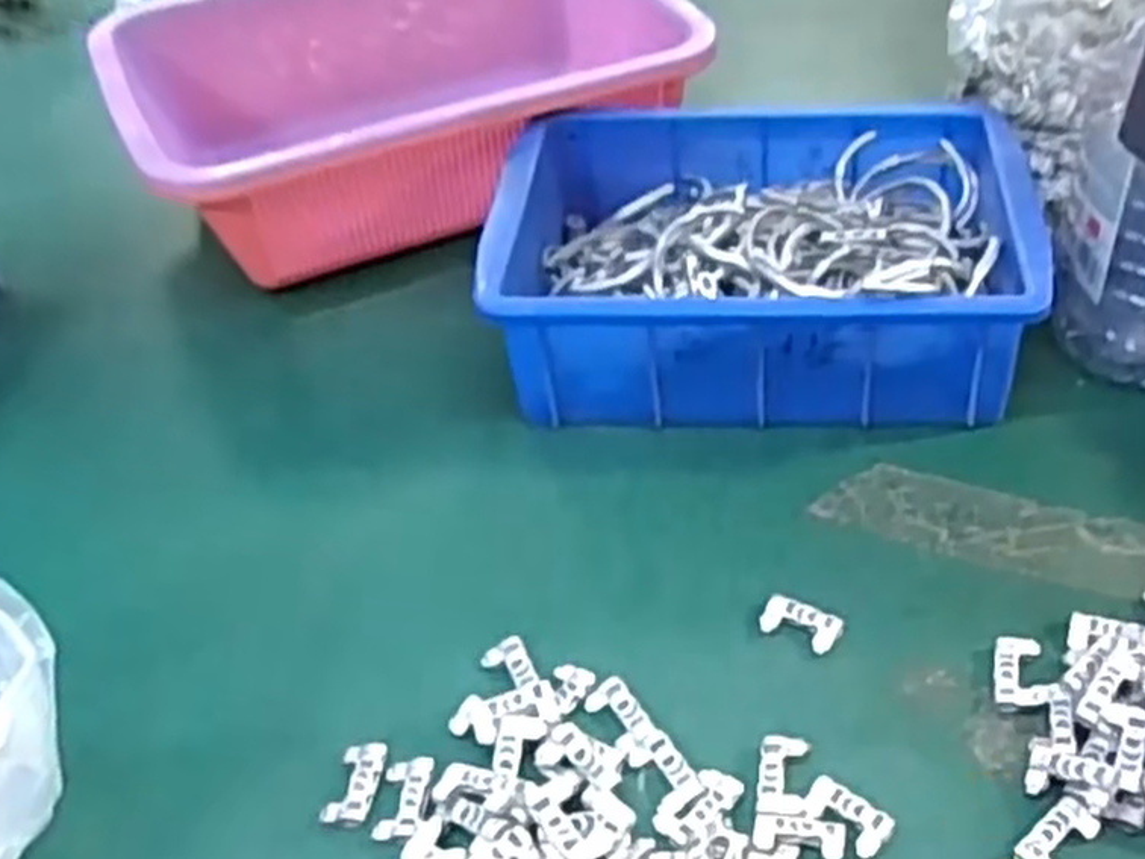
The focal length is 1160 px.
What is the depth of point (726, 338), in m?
0.527
